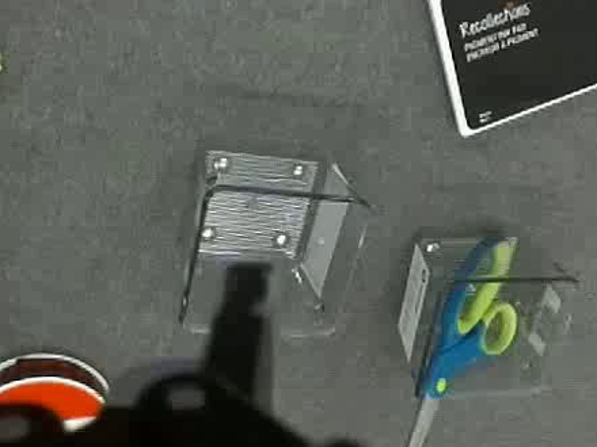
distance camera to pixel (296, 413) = 758 millimeters.
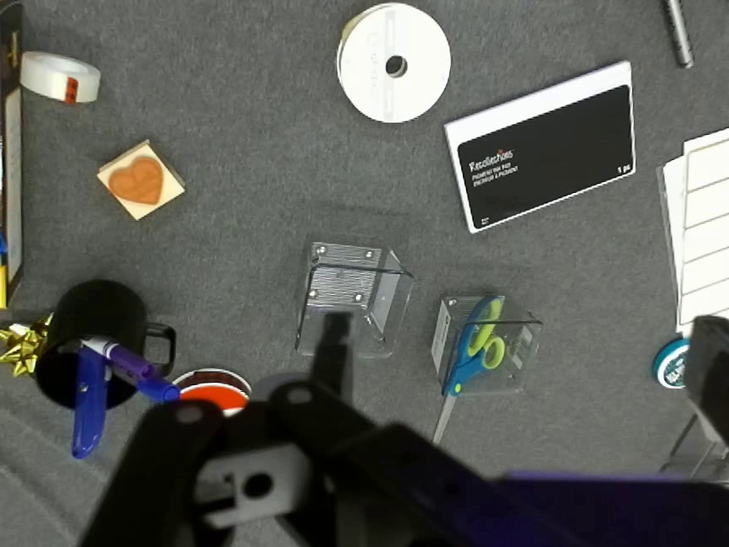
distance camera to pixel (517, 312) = 719 millimeters.
